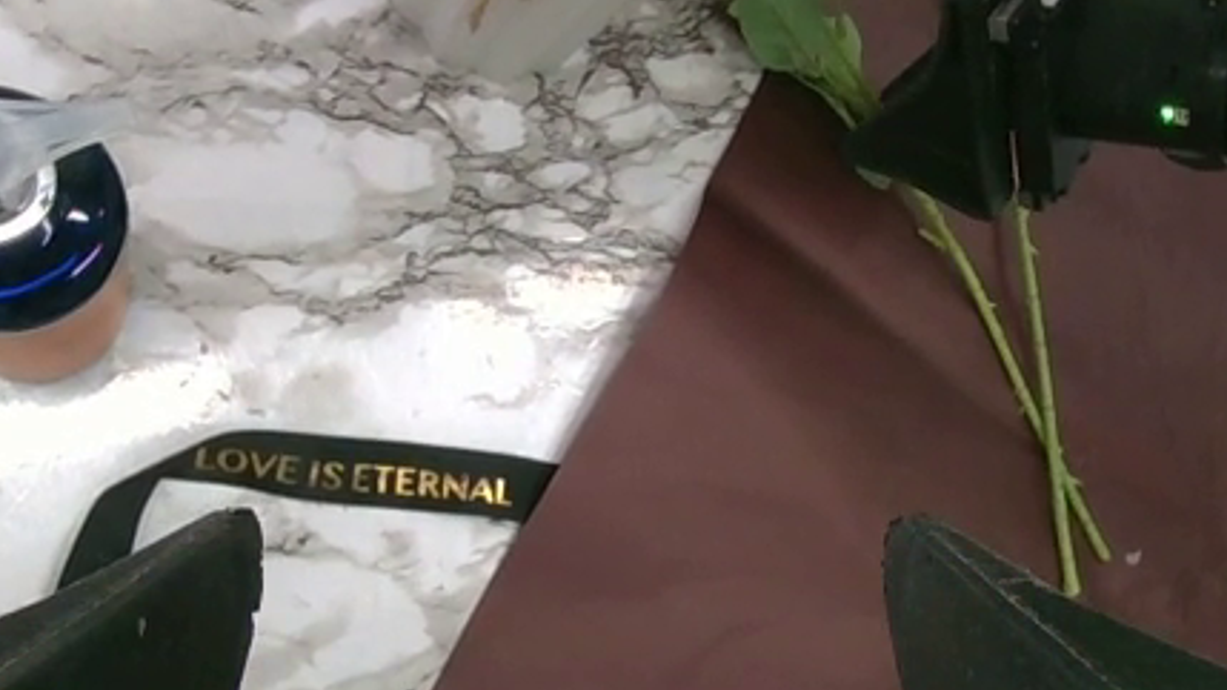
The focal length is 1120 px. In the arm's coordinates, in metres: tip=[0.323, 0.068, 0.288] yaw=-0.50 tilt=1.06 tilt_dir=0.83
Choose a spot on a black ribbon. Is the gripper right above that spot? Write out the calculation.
Black ribbon: pixel (304, 468)
Where the gripper would land: (297, 546)
Offset right in the image ~ 0.001 m
Offset up in the image ~ 0.028 m
Image right, in the arm's axes = (cos(yaw), sin(yaw)) = (cos(-0.50), sin(-0.50)) = (0.878, -0.479)
Image up, in the arm's axes = (-sin(yaw), cos(yaw)) = (0.479, 0.878)
Move = offset right * image right + offset up * image up = 0.001 * (0.878, -0.479) + 0.028 * (0.479, 0.878) = (0.014, 0.024) m
New position = tip + move = (0.323, 0.068) + (0.014, 0.024) = (0.337, 0.092) m
Distance to move = sqrt(0.014**2 + 0.024**2) = 0.028 m
Lined up (within 0.02 m)? 0.028 >= 0.02, so no
